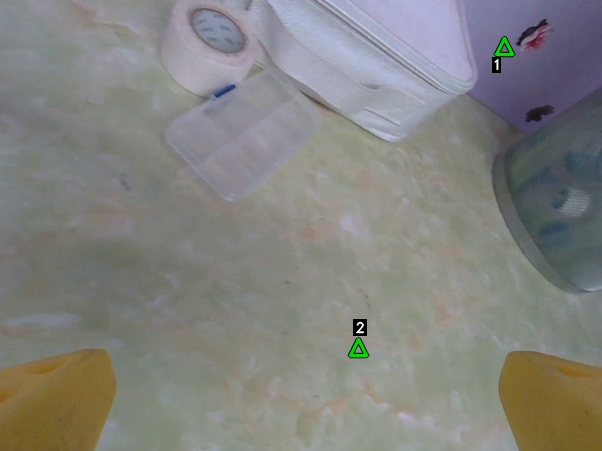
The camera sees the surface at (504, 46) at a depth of 53.6 cm.
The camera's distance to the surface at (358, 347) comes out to 27.6 cm.
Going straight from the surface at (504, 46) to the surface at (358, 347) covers 48.9 cm.
